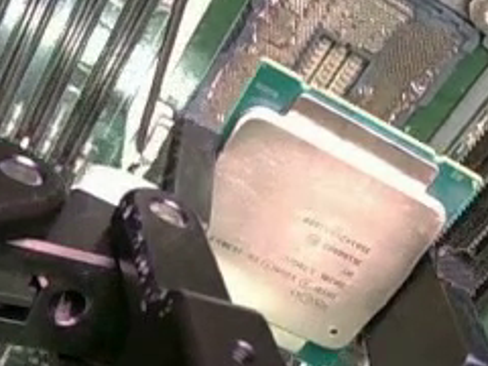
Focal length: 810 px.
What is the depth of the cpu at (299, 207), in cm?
15.2
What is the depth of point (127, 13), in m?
0.19
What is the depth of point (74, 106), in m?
0.20
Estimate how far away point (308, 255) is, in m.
0.15
